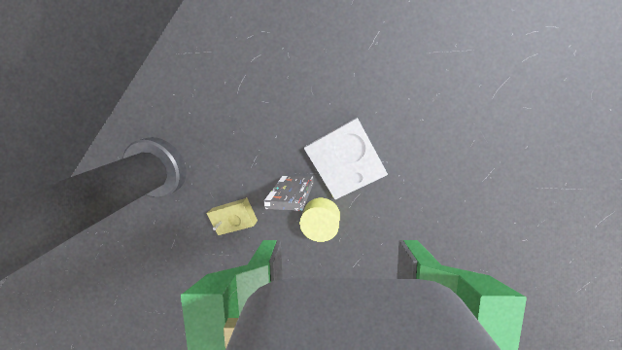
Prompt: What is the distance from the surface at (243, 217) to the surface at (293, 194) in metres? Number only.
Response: 0.12

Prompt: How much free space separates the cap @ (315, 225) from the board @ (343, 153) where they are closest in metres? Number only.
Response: 0.01

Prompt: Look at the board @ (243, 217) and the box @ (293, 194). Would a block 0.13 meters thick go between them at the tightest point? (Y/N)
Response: N.

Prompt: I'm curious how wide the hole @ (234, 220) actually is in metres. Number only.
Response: 0.02

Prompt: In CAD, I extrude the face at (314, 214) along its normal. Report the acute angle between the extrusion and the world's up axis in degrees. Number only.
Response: 1

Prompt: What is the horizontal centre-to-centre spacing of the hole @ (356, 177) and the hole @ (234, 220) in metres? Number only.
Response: 0.19

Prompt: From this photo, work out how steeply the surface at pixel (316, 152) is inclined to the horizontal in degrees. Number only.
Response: 0

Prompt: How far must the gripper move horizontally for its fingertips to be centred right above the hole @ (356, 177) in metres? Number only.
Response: 0.03

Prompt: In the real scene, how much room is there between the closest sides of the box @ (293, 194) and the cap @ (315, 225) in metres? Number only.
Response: 0.02

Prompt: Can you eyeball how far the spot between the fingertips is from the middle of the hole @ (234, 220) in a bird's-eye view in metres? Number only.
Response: 0.19

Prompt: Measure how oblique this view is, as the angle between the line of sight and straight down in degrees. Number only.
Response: 22

